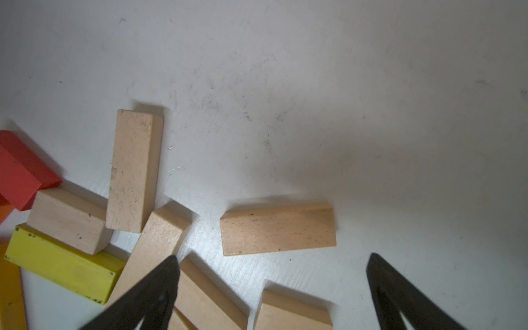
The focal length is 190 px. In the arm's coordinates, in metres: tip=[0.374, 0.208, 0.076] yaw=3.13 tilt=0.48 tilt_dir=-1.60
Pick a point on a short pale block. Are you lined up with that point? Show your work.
Short pale block: pixel (277, 228)
Spot straight below the gripper: (267, 229)
Offset right in the image ≈ 0.008 m
Offset up in the image ≈ 0.000 m
Image right, in the arm's axes = (cos(yaw), sin(yaw)) = (cos(3.13), sin(3.13)) = (-1.000, 0.012)
Image up, in the arm's axes = (-sin(yaw), cos(yaw)) = (-0.012, -1.000)
Move = offset right × image right + offset up × image up = 0.008 × (-1.000, 0.012) + 0.000 × (-0.012, -1.000) = (-0.008, 0.000) m
Target = tip + move = (0.374, 0.208) + (-0.008, 0.000) = (0.366, 0.208) m
Distance to move = √((-0.008)² + 0.000²) = 0.008 m
Lined up (within 0.02 m)? 0.008 < 0.02, so yes
